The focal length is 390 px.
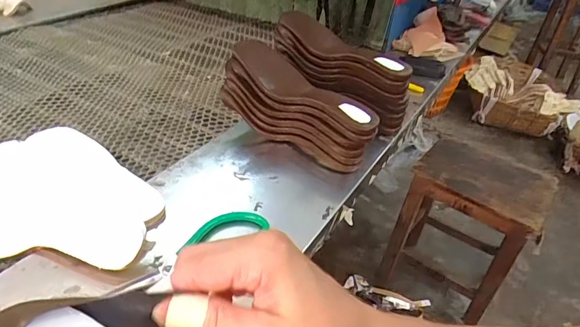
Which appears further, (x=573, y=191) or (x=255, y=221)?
(x=573, y=191)

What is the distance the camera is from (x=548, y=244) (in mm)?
1424

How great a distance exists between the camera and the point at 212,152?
23.08 inches

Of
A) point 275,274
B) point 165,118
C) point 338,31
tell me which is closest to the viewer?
point 275,274

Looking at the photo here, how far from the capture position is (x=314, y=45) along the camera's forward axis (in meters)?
0.64

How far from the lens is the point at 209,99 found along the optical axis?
0.76m

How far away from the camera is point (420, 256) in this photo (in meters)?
1.44

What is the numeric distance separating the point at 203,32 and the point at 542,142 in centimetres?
173.0

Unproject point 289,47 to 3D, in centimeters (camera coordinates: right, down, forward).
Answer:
(-0.2, -19.8, 66.2)

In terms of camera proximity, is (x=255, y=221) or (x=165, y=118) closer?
(x=255, y=221)

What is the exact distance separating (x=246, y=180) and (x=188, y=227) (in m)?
0.10

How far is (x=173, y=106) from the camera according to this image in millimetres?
732

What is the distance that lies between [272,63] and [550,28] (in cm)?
248.1

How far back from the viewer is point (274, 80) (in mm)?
571

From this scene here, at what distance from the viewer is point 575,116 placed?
1.89 m

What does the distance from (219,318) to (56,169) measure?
0.42 m

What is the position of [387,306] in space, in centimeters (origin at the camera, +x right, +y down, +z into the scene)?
(30.0, 43.9, 119.6)

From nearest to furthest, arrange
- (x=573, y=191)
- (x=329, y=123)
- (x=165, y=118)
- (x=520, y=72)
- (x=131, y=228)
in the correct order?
(x=131, y=228) → (x=329, y=123) → (x=165, y=118) → (x=573, y=191) → (x=520, y=72)

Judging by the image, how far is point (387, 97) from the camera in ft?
2.00

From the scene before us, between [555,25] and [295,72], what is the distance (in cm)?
242.2

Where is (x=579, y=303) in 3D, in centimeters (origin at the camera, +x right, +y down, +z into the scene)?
(93.2, 44.9, 125.0)

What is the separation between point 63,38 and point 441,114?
66.92 inches

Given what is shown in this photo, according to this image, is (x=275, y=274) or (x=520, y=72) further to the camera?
(x=520, y=72)
